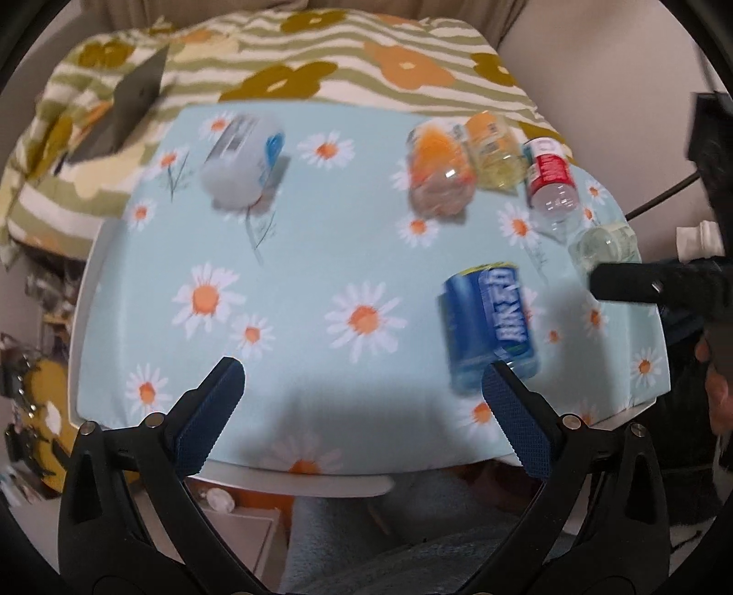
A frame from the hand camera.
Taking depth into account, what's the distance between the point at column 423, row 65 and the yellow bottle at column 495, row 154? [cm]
70.2 centimetres

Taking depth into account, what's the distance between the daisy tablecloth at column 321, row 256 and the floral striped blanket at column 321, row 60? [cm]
68.2 centimetres

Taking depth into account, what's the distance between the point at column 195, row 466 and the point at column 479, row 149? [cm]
34.1 centimetres

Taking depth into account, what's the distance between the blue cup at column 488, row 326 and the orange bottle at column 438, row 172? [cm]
13.3 centimetres

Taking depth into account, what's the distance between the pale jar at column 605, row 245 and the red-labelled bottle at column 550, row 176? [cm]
10.9 centimetres

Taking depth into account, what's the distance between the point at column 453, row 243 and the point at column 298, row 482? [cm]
24.5 centimetres

